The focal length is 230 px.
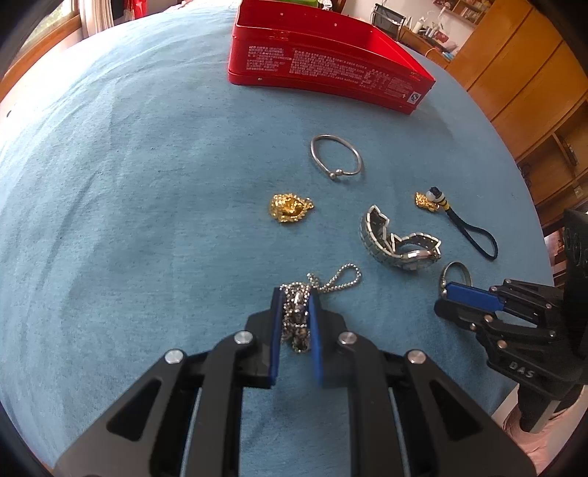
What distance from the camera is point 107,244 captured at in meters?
0.112

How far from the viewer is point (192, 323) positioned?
11.4 cm

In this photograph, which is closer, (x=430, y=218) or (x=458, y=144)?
(x=430, y=218)

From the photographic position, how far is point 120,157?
133 mm

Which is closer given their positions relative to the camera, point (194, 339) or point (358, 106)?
point (194, 339)

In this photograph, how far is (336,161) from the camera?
7.05 inches

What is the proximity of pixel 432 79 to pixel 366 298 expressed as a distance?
11.07 inches

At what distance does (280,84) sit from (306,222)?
164mm

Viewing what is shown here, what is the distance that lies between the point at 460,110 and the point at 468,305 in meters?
0.503

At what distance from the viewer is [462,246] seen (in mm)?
191

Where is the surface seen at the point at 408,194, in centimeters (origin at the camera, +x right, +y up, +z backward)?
(10.6, 4.5, -19.0)

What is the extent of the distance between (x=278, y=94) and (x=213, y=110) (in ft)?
0.234

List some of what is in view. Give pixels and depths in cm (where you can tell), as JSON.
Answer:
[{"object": "red tin", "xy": [330, 66], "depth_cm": 18.1}, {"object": "bunched bead chain", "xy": [338, 278]}, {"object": "gold charm", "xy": [424, 201], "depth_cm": 19.1}]

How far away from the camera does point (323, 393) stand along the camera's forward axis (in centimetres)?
11.7

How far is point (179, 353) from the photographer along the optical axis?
0.063 metres

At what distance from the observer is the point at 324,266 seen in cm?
14.6

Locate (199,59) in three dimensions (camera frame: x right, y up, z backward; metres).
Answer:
(-0.122, 0.235, -0.199)

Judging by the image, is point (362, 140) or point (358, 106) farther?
point (358, 106)
